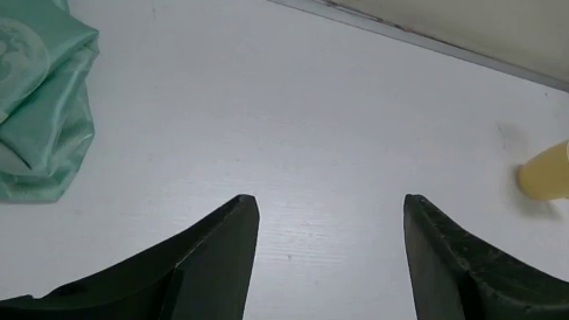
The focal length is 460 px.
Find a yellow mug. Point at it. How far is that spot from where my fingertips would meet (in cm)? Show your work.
Where the fingertips would meet: pixel (328, 202), depth ≈ 14.9 cm
Yellow mug: pixel (564, 172), depth ≈ 64.6 cm
Forward = object depth − fingertip depth = 64.6 − 14.9 = 49.7 cm
Right of the fingertips ≈ 31.7 cm
Down from the fingertips ≈ 1.2 cm
Distance = √(forward² + right² + down²) = √(49.7² + 31.7² + 1.2²) = 59.0 cm
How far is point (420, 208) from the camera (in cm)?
12.7
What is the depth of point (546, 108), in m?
0.838
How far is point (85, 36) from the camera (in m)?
0.412
